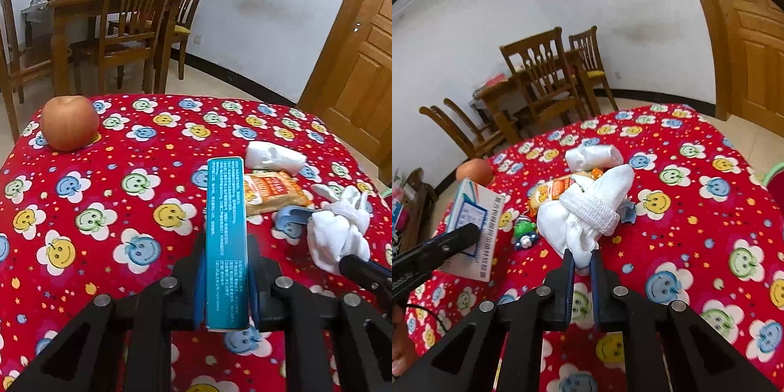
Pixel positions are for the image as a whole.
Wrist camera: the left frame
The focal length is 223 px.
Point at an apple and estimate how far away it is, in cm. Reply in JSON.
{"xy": [69, 123], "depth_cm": 18.9}
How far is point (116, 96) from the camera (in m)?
0.307
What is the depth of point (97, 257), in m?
0.146
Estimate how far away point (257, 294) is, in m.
0.074
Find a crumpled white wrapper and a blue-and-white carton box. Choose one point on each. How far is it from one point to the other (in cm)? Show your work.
Crumpled white wrapper: pixel (274, 157), depth: about 25.6 cm
Blue-and-white carton box: pixel (225, 240), depth: about 10.0 cm
Gap across the image: about 7.8 cm
Depth gap = 25.6 - 10.0 = 15.6 cm
Distance = sqrt(gap across the image^2 + depth gap^2) = sqrt(7.8^2 + 15.6^2) = 17.4 cm
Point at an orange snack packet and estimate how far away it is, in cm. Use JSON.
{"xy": [274, 191], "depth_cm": 21.7}
